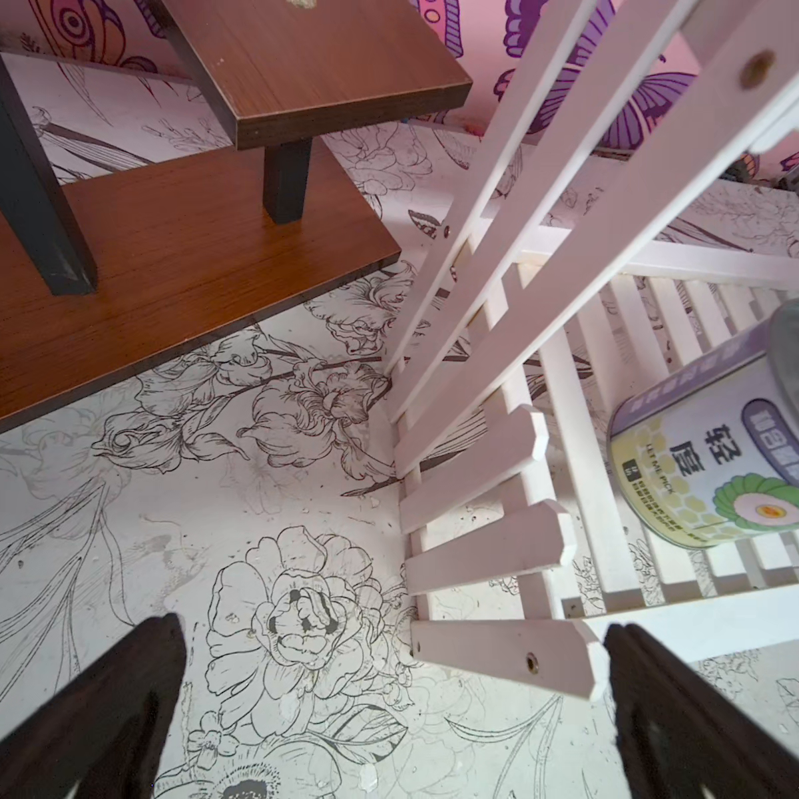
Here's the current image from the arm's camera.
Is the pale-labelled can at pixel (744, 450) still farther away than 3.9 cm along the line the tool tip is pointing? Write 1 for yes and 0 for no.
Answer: 1
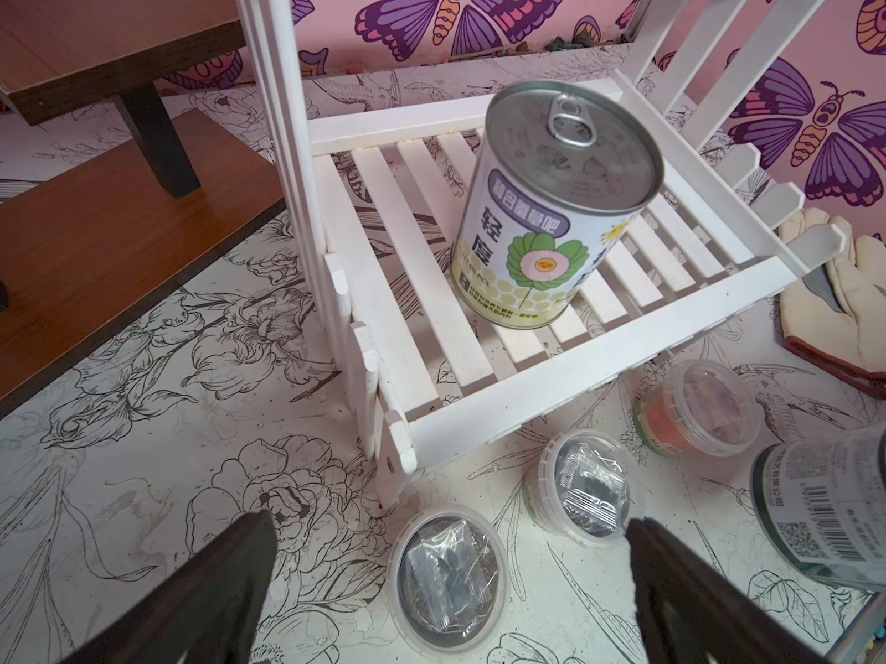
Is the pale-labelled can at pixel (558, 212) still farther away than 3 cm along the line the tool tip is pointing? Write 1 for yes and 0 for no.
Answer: 1
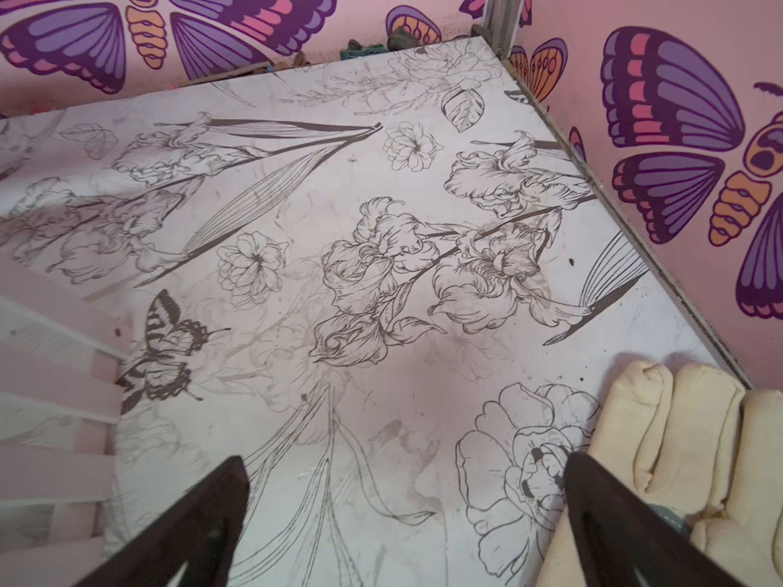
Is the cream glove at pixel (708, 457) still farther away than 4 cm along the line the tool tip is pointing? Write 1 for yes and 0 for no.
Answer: 1
